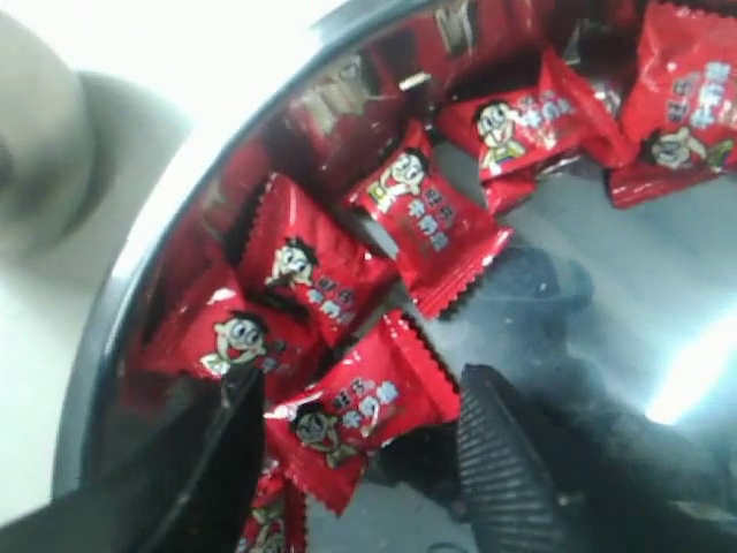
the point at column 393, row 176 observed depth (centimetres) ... 12.8
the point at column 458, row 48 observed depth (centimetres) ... 12.2
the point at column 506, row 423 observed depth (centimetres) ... 9.2
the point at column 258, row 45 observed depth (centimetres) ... 16.0
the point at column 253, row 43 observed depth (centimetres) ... 16.0
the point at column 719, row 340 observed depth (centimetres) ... 12.4
